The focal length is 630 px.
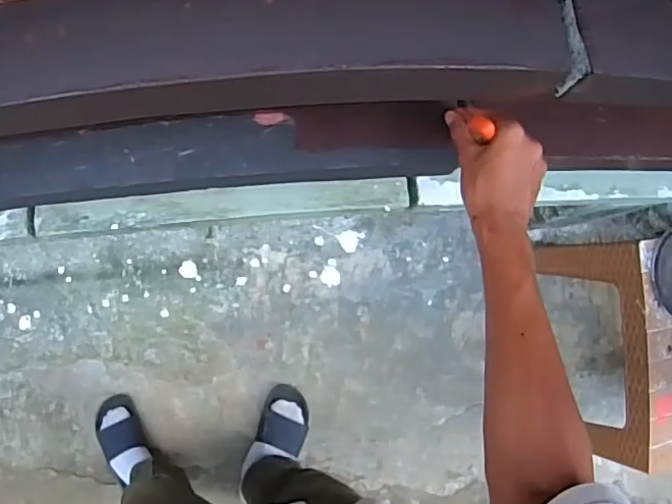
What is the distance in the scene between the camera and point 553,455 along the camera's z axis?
0.412 meters

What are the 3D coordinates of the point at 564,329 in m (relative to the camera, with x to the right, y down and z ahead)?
(0.601, 0.186, 1.544)

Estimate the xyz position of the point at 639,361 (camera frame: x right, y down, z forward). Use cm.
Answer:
(61.4, 19.8, 113.0)

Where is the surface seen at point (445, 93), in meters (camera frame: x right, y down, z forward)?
(0.135, -0.185, 0.720)

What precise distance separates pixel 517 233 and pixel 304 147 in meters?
0.272

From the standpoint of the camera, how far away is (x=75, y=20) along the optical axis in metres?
0.406

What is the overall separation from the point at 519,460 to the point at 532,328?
10.9 cm

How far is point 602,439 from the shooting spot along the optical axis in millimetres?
1244

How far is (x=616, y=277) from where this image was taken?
119.1 cm

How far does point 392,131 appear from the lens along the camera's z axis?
718mm

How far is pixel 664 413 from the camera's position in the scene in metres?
1.078

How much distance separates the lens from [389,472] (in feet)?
4.860

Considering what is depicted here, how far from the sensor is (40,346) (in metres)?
1.392

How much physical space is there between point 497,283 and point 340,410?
3.373 feet

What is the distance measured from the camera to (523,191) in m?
0.571
